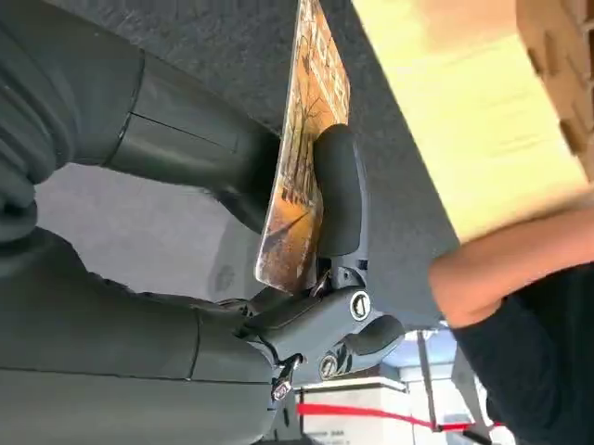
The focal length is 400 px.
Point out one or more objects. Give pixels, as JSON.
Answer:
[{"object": "orange printed card", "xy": [305, 157]}]

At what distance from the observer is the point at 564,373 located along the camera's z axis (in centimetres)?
64.5

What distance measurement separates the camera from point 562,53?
20.4 cm

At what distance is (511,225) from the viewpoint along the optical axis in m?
0.56

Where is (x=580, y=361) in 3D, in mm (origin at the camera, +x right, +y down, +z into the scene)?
(478, 234, 646)

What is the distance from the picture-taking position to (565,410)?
24.99 inches

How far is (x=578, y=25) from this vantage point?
0.557ft

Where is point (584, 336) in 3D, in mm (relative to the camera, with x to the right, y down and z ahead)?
(493, 195, 658)

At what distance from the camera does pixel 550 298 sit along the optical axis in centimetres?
71.9

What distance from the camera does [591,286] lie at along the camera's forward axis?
2.290ft

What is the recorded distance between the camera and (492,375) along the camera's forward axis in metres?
0.66
